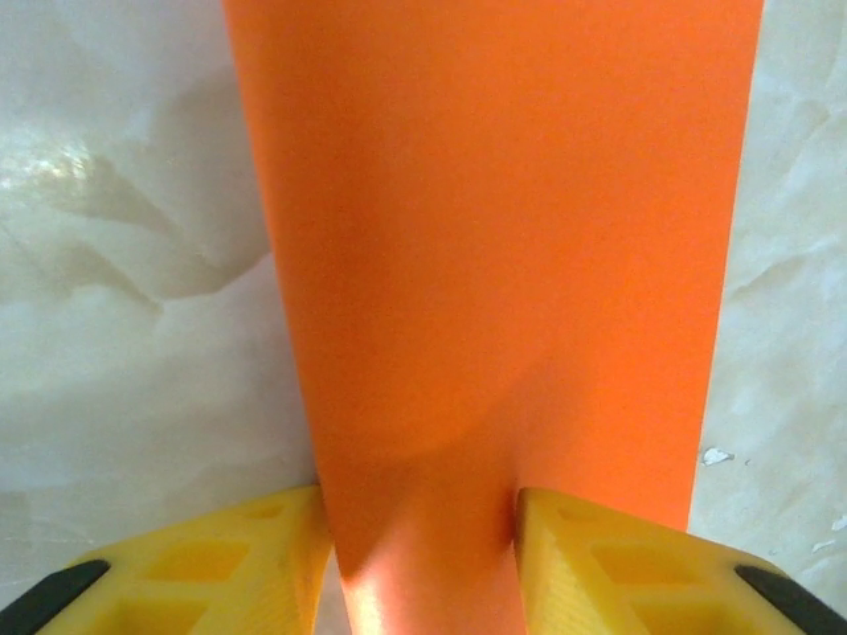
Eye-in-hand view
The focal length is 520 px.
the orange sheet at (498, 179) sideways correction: 12 mm to the right
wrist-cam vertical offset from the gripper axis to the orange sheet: 57 mm up
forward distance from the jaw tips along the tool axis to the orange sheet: 10 mm
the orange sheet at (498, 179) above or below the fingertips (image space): above
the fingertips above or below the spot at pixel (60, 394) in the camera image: below
